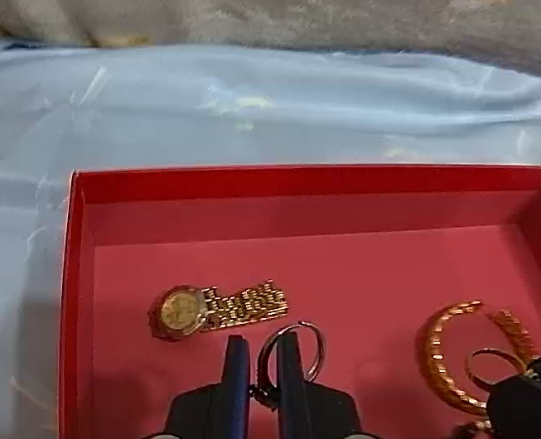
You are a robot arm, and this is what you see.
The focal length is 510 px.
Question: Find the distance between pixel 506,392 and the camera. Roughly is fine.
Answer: 0.12 m

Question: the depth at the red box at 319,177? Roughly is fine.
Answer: 0.22 m

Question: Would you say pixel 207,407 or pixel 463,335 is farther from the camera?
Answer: pixel 463,335

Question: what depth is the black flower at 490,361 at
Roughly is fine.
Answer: 0.22 m

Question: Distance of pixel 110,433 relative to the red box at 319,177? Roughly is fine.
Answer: 0.14 m

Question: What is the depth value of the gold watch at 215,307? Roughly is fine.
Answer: 0.21 m

